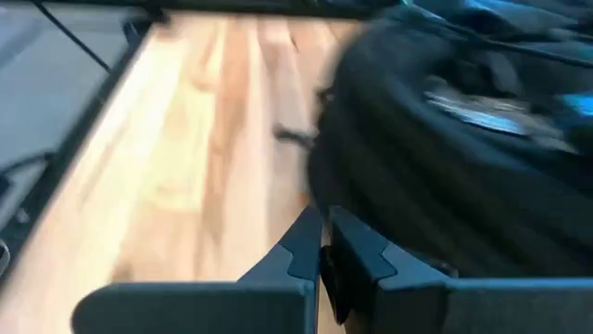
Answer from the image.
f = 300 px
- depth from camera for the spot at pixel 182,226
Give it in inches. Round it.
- 8 inches
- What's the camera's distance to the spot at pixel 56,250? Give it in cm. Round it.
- 17 centimetres
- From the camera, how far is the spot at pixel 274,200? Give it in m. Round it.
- 0.21 metres
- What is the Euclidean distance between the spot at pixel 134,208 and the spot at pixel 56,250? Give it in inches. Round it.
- 2 inches
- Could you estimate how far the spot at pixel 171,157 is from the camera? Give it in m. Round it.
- 0.23 metres
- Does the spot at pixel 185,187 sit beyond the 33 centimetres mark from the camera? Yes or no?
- No
